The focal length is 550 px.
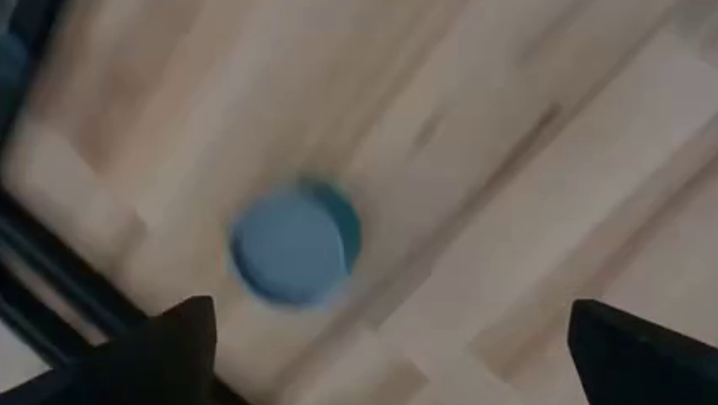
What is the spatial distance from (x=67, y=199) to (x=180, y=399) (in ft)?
1.00

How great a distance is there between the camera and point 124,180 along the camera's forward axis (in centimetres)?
32.9

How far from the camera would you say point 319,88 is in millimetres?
281

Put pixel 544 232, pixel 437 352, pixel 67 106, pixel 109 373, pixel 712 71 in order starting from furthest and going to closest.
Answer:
pixel 67 106, pixel 437 352, pixel 544 232, pixel 712 71, pixel 109 373

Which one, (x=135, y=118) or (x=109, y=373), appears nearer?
(x=109, y=373)

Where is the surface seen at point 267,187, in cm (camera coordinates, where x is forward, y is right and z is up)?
(30.3, -5.1, 0.8)

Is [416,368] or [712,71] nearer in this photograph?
[712,71]

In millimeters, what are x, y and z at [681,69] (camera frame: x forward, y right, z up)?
(234, 137, 56)

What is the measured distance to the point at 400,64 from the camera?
0.27 metres

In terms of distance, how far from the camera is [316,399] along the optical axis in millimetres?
329

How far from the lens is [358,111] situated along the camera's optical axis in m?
0.28

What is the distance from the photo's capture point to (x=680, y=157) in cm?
24.2

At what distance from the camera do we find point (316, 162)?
0.29m

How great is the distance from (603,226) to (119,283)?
0.954 feet

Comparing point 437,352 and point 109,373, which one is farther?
point 437,352

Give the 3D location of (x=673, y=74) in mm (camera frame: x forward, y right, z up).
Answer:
(236, 135, 54)

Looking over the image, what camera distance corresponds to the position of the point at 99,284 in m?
0.35

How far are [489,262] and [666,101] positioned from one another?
0.11 metres

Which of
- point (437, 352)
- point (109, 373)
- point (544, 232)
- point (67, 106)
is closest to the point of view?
point (109, 373)

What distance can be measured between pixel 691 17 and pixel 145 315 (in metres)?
0.34

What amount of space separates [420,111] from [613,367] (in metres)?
0.19

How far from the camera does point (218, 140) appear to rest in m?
0.30

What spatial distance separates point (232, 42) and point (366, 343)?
180 mm
